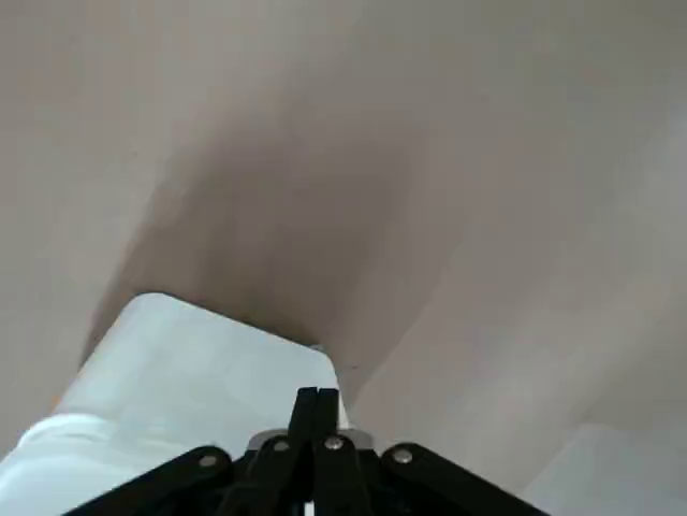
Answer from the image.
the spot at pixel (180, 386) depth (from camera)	17.8 cm
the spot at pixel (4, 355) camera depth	24.4 cm
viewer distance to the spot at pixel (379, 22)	19.3 cm
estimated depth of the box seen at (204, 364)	19.7 cm
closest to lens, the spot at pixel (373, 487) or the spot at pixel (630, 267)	the spot at pixel (373, 487)
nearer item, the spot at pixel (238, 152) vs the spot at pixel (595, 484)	the spot at pixel (238, 152)
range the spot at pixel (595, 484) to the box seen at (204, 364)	38.8 cm
